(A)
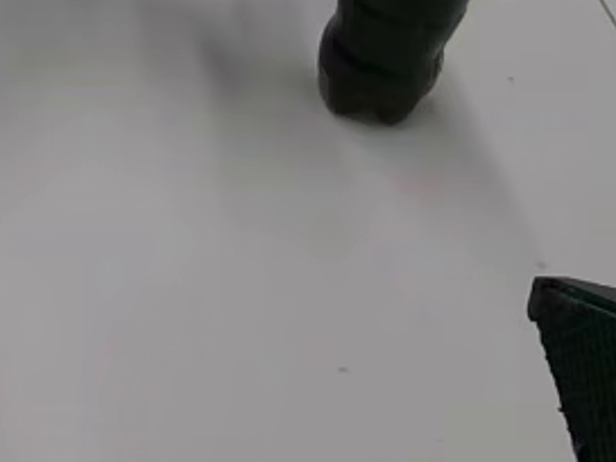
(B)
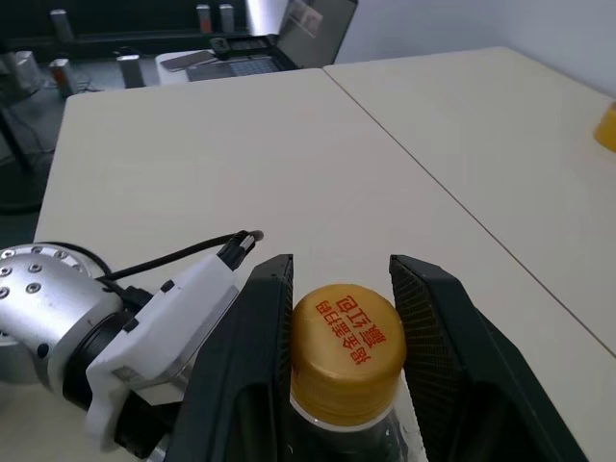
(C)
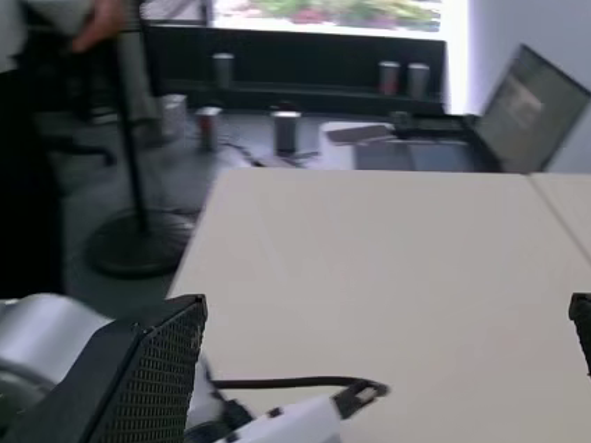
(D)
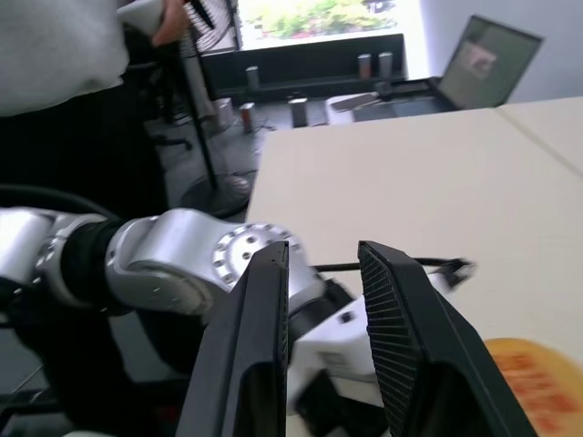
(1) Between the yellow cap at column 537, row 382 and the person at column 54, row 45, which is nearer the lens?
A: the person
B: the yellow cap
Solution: B
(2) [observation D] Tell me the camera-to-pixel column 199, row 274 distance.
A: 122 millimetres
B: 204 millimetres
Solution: B
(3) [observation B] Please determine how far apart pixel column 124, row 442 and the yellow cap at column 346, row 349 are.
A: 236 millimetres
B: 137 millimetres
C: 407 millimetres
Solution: B
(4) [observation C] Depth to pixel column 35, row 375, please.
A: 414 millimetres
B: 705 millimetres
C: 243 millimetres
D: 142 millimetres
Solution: C
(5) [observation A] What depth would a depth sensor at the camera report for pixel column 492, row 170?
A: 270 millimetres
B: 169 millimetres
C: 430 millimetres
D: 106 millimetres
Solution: C
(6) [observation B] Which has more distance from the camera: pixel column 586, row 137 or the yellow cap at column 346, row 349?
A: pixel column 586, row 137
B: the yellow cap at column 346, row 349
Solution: A
